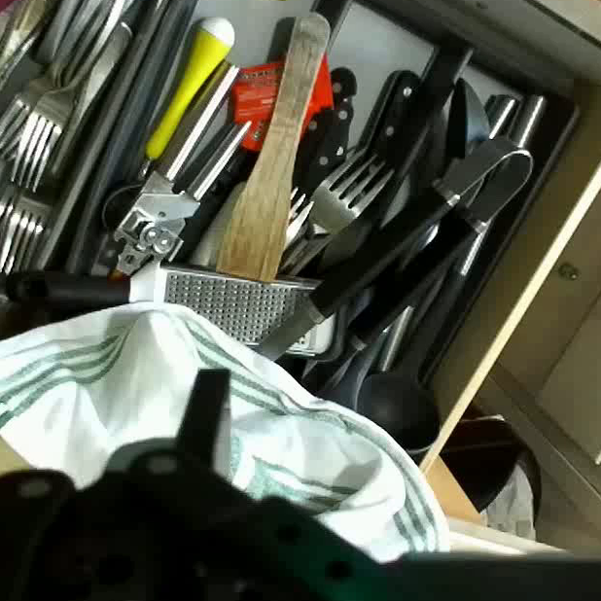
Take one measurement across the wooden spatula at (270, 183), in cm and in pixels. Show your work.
True span ~ 20.7 cm
Opposite edges: (244, 276), (319, 14)
Span in the image = sqrt((319 - 244)**2 + (276 - 14)**2) = 273 px
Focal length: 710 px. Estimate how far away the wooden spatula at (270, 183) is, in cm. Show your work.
Distance = focal length * true span / span in the image = 710 * 20.7 / 273 = 53.8 cm
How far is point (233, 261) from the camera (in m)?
0.578
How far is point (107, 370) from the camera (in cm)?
51.1
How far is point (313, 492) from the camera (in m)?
0.515
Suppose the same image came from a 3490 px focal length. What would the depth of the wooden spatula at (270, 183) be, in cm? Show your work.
Distance = focal length * true span / span in the image = 3490 * 20.7 / 273 = 264.6 cm
